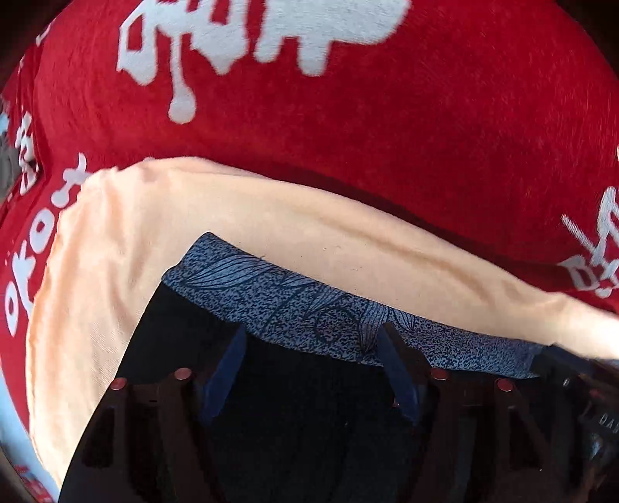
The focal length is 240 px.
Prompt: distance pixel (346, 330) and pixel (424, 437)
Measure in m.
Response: 0.08 m

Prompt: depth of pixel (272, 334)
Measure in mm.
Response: 124 mm

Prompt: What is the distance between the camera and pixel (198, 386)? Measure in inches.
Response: 3 in

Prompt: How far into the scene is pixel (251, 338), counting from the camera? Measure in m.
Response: 0.12 m

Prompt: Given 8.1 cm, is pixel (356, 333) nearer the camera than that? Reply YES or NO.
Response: NO

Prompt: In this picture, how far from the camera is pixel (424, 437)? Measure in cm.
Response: 5 cm

